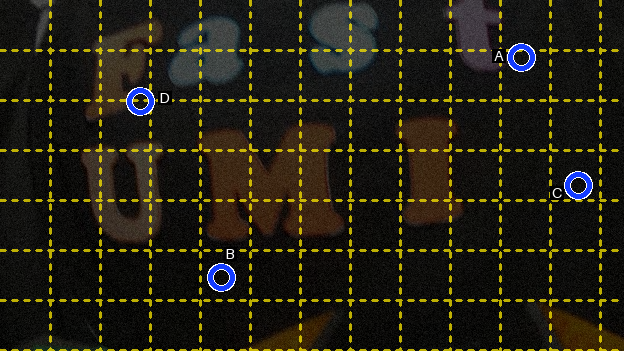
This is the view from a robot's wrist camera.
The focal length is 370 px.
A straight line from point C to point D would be 136.4 centimeters long.
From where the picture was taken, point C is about 86.8 centimeters away.
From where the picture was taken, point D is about 108.4 centimeters away.
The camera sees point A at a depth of 96.9 centimeters.
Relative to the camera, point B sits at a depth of 101.3 centimeters.
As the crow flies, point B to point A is 116.9 centimeters.
